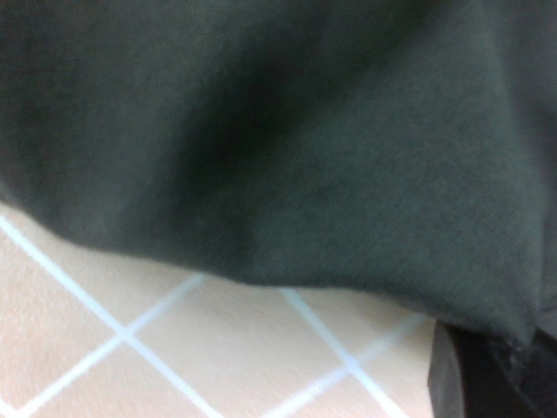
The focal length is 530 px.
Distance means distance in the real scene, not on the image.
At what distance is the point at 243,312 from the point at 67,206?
5.2 cm

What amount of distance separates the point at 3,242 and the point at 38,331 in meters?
0.03

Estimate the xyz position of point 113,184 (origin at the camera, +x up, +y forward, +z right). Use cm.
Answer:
(0.6, 12.8, -4.0)

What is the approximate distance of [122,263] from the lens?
0.448ft

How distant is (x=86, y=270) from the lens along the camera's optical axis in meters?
0.14

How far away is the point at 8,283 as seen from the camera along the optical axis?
135mm

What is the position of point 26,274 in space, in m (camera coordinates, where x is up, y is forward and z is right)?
(-0.017, 0.135, -0.064)

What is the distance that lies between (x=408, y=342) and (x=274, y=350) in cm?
3.8

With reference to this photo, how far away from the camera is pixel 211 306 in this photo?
14.1 centimetres

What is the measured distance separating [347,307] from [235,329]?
0.103 feet

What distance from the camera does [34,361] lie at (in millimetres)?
143

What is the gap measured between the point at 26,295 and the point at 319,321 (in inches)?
3.04

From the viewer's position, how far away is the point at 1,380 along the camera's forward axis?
5.67 inches

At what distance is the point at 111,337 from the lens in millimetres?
142

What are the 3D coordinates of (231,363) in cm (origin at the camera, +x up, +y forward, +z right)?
(-4.3, 14.7, -1.3)

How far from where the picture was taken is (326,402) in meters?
0.15

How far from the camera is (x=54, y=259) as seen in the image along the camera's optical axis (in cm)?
13.5
